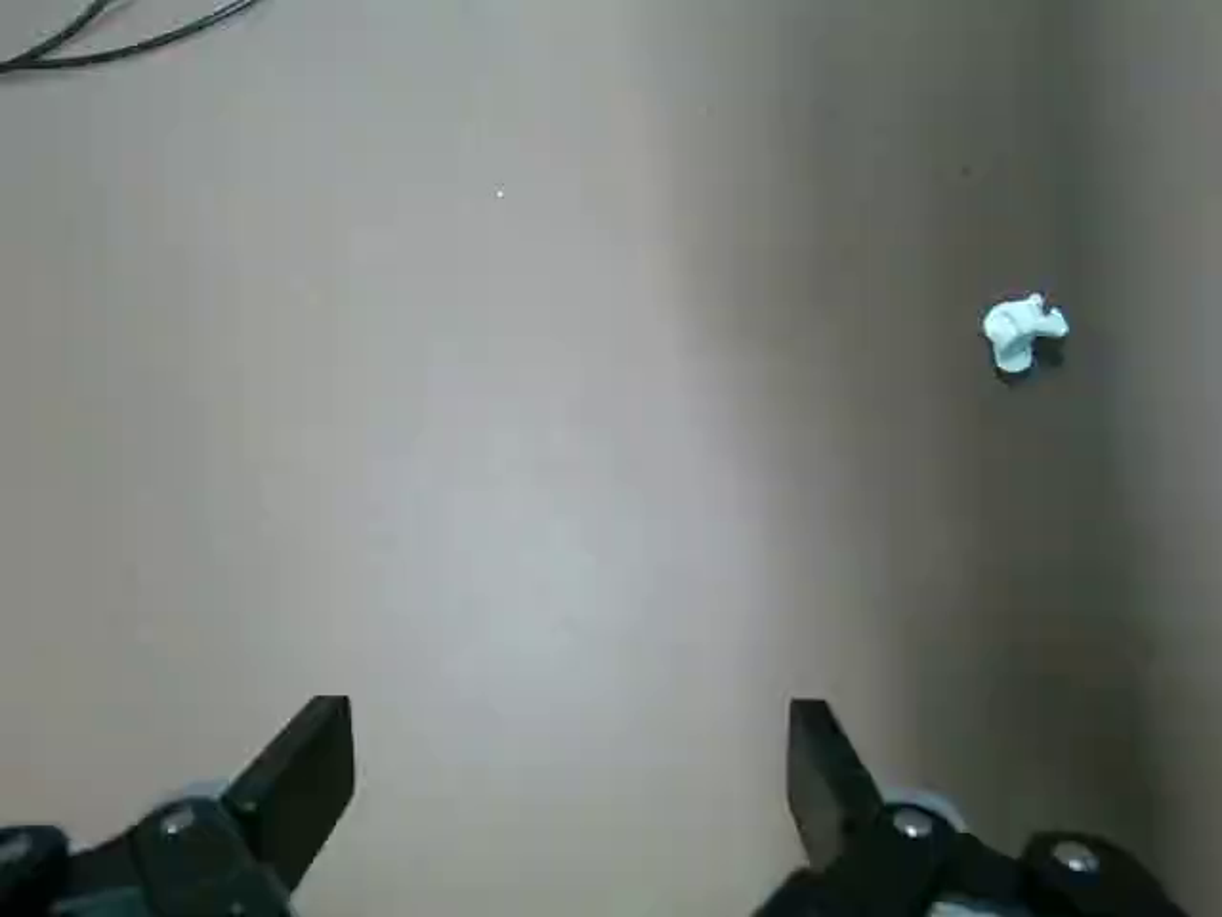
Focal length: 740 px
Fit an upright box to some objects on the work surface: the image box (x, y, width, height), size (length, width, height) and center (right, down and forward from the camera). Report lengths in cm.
small white plastic part: [981, 294, 88, 80]; [5.6, 4.9, 1.9]; [29.5, -9.3, 53.2] cm

